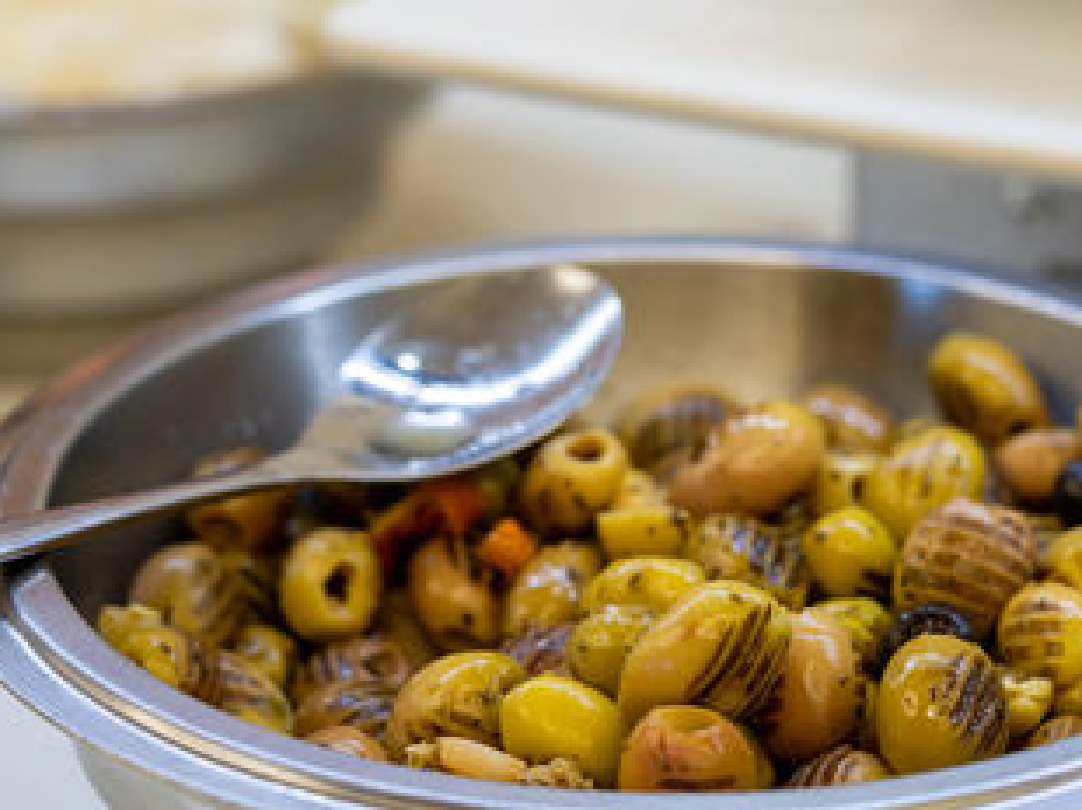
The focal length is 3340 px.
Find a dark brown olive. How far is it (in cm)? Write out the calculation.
Location: (923, 626)
Edges: (877, 654), (965, 616)
Apparent span = sqrt((965 - 877)**2 + (654 - 616)**2) = 96 px
Actual span ~ 1.7 cm
Depth = focal length * actual span / apparent span = 3340 * 1.7 / 96 = 59.1 cm
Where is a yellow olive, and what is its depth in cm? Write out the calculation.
Location: (710, 654)
Edges: (619, 693), (790, 616)
Apparent span = sqrt((790 - 619)**2 + (693 - 616)**2) = 188 px
Actual span ~ 3.1 cm
Depth = focal length * actual span / apparent span = 3340 * 3.1 / 188 = 55.1 cm
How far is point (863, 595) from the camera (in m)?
0.614
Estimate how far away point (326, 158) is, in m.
0.865
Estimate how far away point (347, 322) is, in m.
0.676
